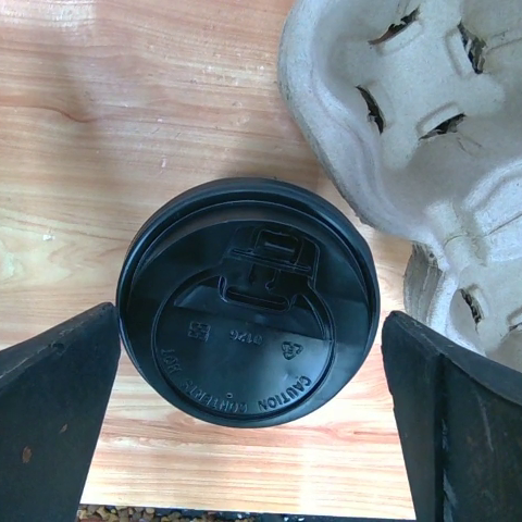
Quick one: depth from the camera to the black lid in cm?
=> 14.4 centimeters
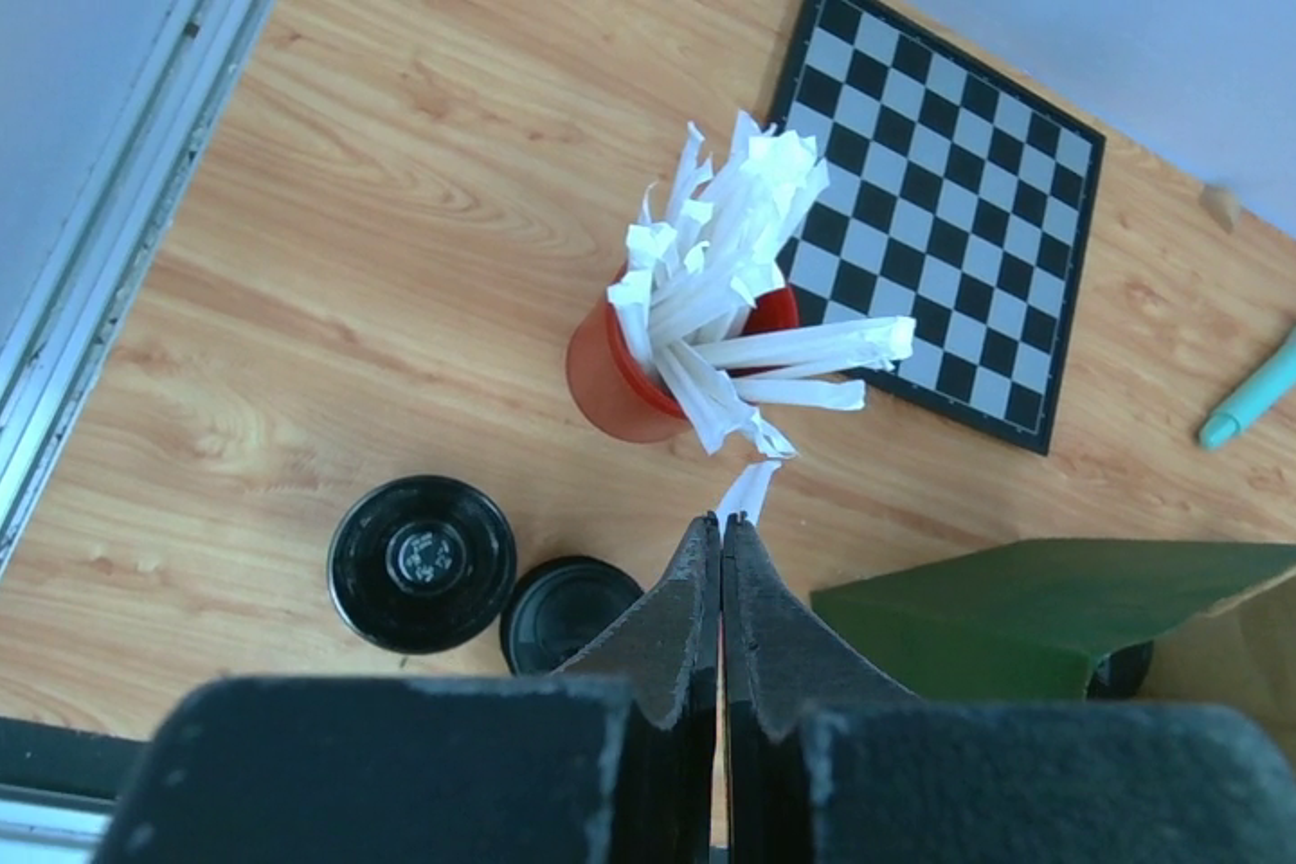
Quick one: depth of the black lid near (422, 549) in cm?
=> 40.3 centimeters
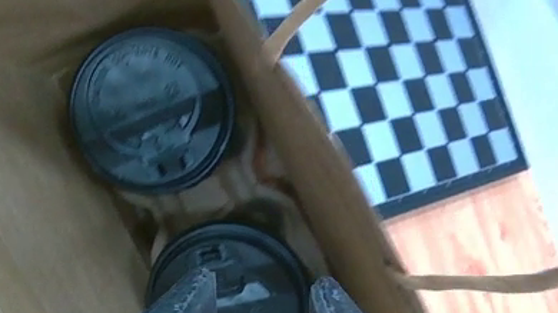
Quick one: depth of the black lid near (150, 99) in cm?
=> 31.6 centimeters
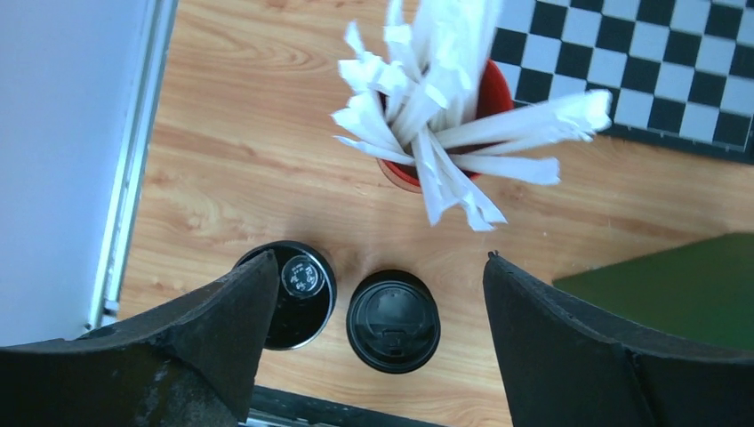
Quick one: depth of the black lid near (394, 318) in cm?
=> 38.0 centimeters
